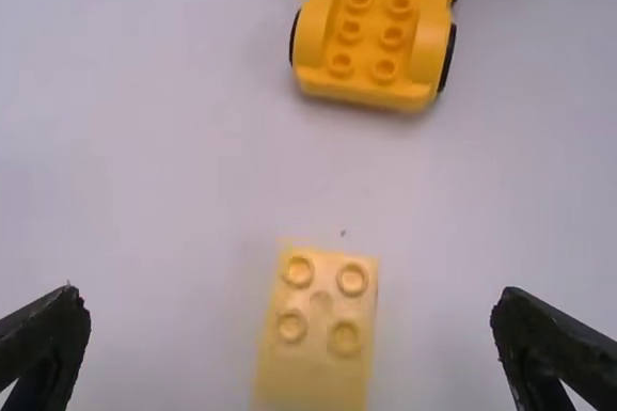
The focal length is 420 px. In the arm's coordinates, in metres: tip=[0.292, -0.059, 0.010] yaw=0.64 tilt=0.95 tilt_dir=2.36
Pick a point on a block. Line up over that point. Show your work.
Block: pixel (319, 326)
Spot straight below the gripper: (307, 324)
Offset right in the image ≈ 0.003 m
Offset up in the image ≈ -0.001 m
Image right, in the arm's axes = (cos(yaw), sin(yaw)) = (cos(0.64), sin(0.64)) = (0.802, 0.597)
Image up, in the arm's axes = (-sin(yaw), cos(yaw)) = (-0.597, 0.802)
Move = offset right × image right + offset up × image up = 0.003 × (0.802, 0.597) + (-0.001) × (-0.597, 0.802) = (0.003, 0.001) m
Goal = tip + move = (0.292, -0.059) + (0.003, 0.001) = (0.295, -0.058) m
Length of the move = √(0.003² + 0.001²) = 0.003 m
Lined up before the move (within 0.02 m)? 0.003 < 0.02, so yes
